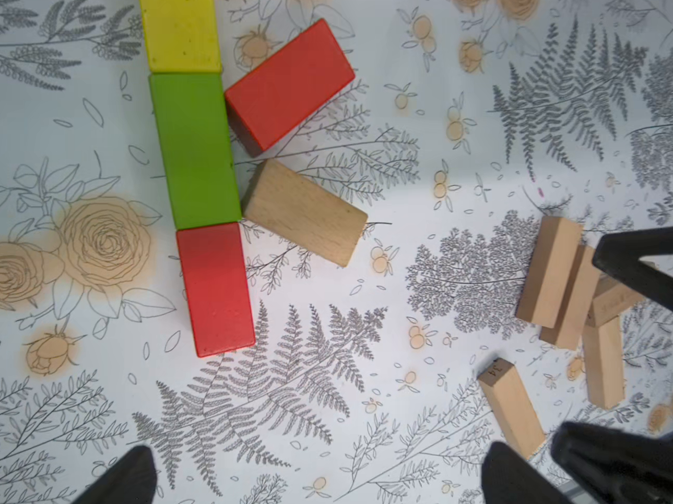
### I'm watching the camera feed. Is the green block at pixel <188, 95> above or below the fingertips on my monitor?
The green block at pixel <188, 95> appears above the fingertips in the image.

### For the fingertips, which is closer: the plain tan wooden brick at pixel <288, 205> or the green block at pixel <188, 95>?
The plain tan wooden brick.

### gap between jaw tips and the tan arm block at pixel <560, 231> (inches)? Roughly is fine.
10 inches.

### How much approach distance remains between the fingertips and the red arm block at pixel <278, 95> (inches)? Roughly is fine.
4 inches.

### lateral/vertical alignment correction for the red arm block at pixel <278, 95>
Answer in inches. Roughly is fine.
Left 1 inch, up 3 inches.

